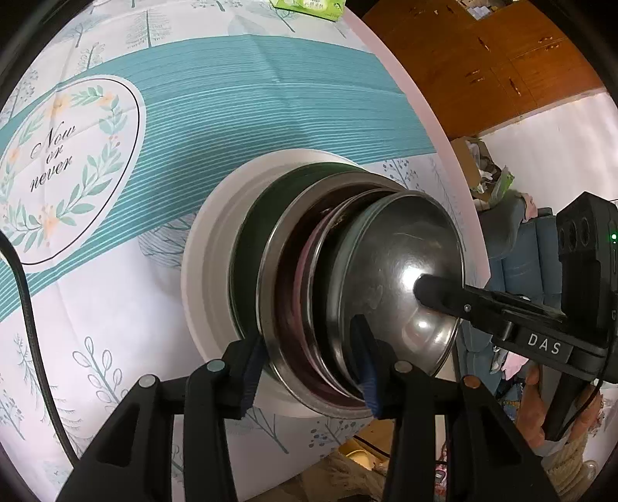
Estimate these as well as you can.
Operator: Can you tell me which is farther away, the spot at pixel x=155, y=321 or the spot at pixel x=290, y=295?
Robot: The spot at pixel x=155, y=321.
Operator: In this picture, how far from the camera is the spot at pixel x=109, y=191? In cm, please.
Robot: 12.7 cm.
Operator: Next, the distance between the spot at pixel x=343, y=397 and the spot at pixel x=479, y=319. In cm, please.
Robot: 9.0 cm.
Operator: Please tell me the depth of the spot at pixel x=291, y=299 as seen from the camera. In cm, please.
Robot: 11.2 cm.
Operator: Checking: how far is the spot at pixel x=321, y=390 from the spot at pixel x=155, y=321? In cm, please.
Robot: 11.9 cm.
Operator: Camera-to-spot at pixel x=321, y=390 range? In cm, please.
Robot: 11.4 cm.
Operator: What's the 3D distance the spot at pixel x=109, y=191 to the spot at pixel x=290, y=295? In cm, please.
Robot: 15.8 cm.
